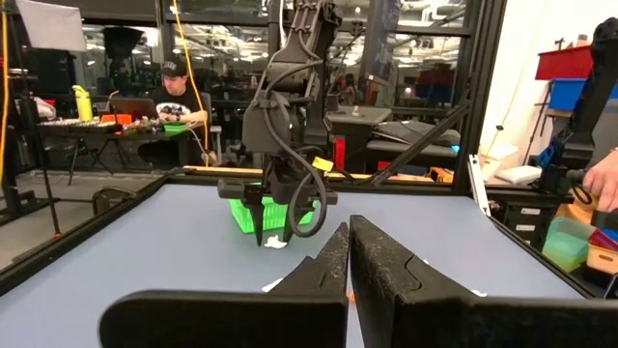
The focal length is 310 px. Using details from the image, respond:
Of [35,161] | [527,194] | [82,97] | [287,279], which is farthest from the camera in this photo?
[35,161]

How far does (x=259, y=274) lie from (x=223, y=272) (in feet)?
0.166

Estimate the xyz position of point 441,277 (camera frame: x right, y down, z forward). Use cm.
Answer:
(2.7, 2.1, 6.4)

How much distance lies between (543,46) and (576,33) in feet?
0.719

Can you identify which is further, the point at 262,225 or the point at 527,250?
the point at 527,250

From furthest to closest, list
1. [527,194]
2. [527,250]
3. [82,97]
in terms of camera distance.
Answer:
[82,97]
[527,194]
[527,250]

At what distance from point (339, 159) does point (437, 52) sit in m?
3.068

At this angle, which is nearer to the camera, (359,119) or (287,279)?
(287,279)

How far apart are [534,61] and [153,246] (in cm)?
324.5

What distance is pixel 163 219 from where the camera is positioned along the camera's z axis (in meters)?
0.589

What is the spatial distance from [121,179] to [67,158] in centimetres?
62.8

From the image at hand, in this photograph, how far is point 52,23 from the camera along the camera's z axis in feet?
8.275

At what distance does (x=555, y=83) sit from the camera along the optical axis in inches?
90.84

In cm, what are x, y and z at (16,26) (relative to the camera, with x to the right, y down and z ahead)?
(-239.4, -122.1, 252.2)

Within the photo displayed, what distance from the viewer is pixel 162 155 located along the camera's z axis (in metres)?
2.169

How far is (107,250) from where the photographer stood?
0.475 metres

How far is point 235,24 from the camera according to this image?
323.6 centimetres

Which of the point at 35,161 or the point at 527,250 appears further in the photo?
the point at 35,161

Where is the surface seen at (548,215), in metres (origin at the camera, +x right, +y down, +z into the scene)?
(0.599, 0.096, 0.781)

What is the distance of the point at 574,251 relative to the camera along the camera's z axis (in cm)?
106.3

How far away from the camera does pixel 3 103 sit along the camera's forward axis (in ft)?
5.355

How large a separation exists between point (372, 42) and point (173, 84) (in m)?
1.671

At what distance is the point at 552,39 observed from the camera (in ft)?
8.275
